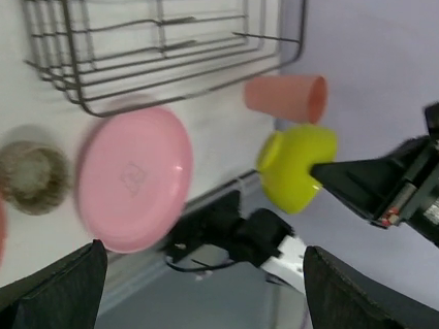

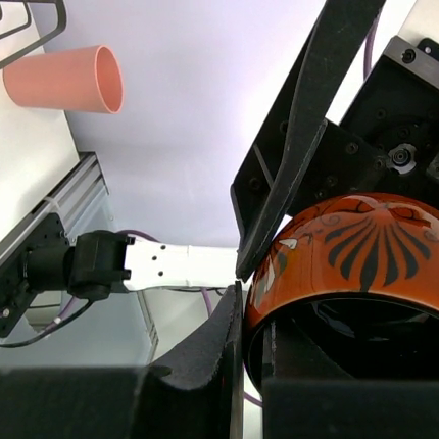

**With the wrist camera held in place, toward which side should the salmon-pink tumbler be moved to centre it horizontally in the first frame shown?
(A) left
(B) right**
(A)

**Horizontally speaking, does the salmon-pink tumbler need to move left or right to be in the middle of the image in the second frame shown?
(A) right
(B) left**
(A)

